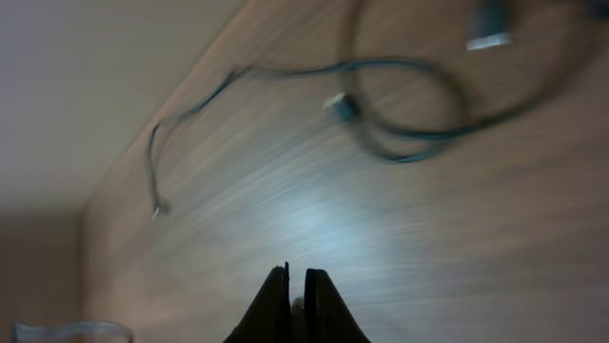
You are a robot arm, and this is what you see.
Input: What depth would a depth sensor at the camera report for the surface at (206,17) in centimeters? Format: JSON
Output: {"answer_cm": 43.7}
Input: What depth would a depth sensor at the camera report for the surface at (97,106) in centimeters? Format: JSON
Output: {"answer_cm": 55.1}
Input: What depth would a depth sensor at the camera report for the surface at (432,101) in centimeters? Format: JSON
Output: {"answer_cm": 24.7}
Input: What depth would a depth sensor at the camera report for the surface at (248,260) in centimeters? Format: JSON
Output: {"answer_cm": 39.1}
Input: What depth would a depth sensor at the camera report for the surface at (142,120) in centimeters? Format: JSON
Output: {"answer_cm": 62.6}
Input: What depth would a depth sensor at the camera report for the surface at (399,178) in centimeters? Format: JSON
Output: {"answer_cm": 26.2}
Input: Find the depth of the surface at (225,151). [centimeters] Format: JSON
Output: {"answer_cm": 43.7}
